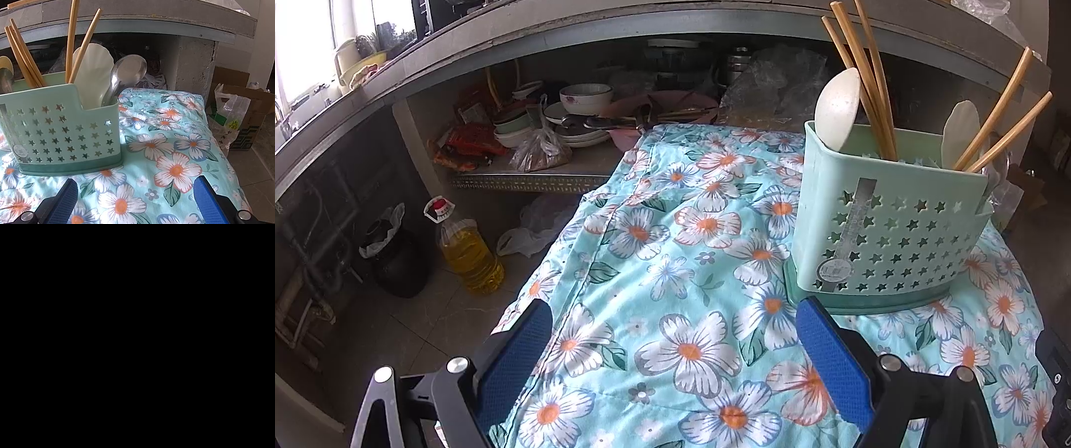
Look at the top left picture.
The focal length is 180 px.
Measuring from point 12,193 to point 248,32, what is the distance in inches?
27.28

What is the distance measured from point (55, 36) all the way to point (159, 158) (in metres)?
0.428

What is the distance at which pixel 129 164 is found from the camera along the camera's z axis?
0.870ft

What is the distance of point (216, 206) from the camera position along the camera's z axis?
0.072 meters

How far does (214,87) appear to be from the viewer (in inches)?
29.96

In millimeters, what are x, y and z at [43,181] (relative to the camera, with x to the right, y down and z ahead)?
(-147, 103, 231)

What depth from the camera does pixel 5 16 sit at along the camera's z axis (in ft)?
1.083

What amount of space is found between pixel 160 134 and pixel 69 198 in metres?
0.244

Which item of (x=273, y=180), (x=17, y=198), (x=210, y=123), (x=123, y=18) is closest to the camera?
(x=17, y=198)

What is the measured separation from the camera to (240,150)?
3.502ft

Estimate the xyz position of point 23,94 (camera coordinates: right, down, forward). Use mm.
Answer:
(-132, -24, 176)

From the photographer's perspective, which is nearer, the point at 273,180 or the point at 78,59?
the point at 78,59

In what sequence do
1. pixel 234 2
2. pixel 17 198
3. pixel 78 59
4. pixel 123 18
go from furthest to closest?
1. pixel 234 2
2. pixel 123 18
3. pixel 17 198
4. pixel 78 59

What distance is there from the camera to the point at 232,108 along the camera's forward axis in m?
0.624

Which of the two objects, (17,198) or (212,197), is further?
(17,198)

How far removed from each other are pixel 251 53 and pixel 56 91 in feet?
4.388

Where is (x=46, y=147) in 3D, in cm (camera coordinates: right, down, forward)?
(-12.6, 4.6, 22.0)

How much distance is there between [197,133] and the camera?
13.11 inches

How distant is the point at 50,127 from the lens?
20.7 centimetres

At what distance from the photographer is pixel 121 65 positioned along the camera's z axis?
241mm

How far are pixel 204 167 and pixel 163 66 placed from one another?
503 millimetres

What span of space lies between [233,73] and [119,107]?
974 millimetres
